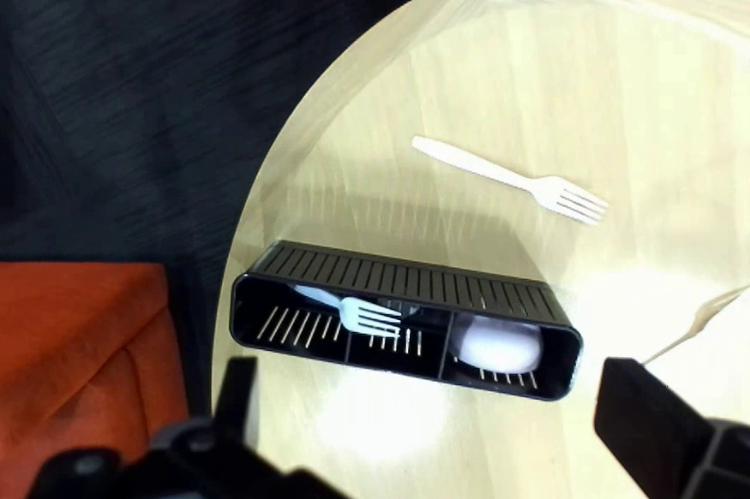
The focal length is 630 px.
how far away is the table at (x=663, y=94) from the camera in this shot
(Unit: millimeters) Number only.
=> 469
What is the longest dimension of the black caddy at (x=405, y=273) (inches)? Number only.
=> 10.2
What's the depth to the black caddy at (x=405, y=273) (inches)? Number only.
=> 20.4
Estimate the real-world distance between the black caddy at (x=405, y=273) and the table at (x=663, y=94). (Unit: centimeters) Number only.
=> 23.2
